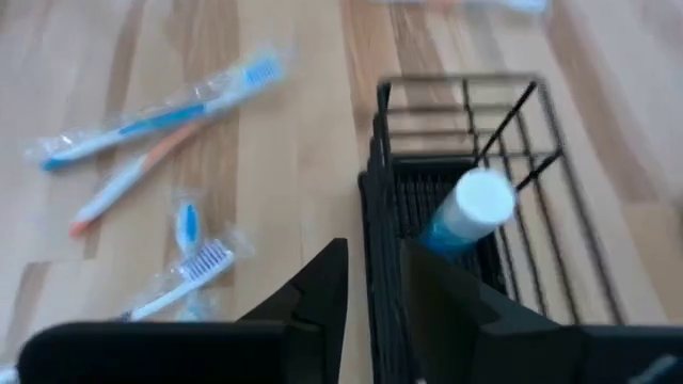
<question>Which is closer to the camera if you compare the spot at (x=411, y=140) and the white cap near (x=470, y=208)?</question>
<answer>The closer one is the white cap near (x=470, y=208).</answer>
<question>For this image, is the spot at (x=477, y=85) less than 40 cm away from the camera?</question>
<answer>Yep.</answer>
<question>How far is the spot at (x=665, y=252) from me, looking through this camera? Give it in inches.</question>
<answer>Estimated at 8.9 in.</answer>
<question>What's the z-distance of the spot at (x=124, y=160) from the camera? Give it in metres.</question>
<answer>It's about 0.251 m away.</answer>
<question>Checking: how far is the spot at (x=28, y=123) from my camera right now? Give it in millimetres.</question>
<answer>The depth is 263 mm.</answer>
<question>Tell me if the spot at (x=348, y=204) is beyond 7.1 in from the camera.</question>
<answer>Yep.</answer>
